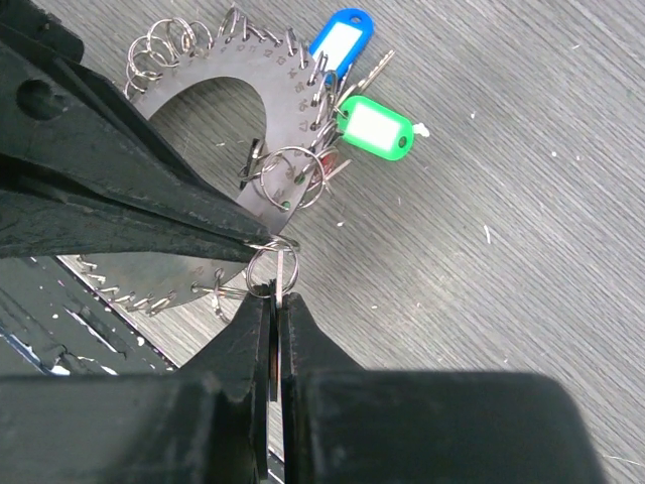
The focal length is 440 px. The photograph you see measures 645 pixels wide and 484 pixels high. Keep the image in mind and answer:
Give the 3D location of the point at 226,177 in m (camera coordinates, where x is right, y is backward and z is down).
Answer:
(-0.053, -0.235, -0.035)

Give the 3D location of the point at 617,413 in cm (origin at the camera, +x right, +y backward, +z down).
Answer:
(15.8, -24.5, 9.3)

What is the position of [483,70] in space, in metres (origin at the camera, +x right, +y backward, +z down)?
(0.079, -0.224, -0.085)

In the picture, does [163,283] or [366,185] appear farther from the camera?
[366,185]

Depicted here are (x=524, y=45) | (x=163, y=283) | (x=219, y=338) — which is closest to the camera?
(x=219, y=338)

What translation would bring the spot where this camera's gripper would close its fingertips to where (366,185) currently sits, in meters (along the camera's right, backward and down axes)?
(0.038, -0.085, -0.050)

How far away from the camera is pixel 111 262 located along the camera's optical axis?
151 mm

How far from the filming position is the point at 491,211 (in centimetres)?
23.3

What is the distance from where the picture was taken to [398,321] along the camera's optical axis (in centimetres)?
24.3

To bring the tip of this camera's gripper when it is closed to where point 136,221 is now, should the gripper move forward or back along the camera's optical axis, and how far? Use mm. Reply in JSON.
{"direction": "back", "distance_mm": 42}

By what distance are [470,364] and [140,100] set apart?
22.6 cm

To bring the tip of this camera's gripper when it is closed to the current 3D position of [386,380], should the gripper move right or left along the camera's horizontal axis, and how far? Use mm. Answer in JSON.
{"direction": "right", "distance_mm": 21}

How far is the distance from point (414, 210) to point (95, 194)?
16.9cm

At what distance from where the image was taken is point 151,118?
0.762ft

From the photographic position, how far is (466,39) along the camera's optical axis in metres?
0.222

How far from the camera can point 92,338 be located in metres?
0.252

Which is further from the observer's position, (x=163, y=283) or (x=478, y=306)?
(x=478, y=306)

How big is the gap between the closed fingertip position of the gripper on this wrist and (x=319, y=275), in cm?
9.4

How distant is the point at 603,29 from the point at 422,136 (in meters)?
0.096

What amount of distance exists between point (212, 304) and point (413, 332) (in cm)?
11.4

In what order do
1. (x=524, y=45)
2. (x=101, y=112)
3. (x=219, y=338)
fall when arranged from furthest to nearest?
(x=524, y=45) > (x=101, y=112) > (x=219, y=338)

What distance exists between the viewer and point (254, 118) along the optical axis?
0.758 ft

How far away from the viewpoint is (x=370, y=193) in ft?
0.768

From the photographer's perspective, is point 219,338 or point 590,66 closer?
point 219,338

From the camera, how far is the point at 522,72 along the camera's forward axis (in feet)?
0.733

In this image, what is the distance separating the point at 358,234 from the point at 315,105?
0.092m

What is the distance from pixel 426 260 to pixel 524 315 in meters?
0.059
